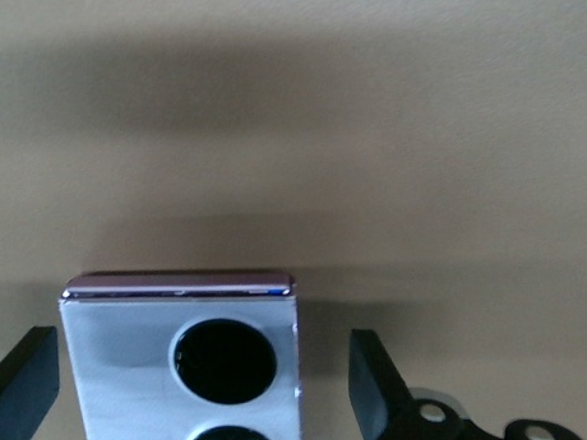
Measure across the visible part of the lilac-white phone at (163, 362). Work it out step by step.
Physical size ≈ 7.2 cm
Edges: (72, 362), (297, 362)
Apparent size = 297 - 72 = 225 px
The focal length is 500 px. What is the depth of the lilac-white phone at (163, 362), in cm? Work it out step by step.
Distance = focal length * physical size / apparent size = 500 * 7.2 / 225 = 16.0 cm
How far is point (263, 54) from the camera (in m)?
0.14
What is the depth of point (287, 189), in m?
0.15
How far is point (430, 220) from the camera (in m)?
0.15
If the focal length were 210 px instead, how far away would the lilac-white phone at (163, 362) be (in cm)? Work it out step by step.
Distance = focal length * physical size / apparent size = 210 * 7.2 / 225 = 6.7 cm
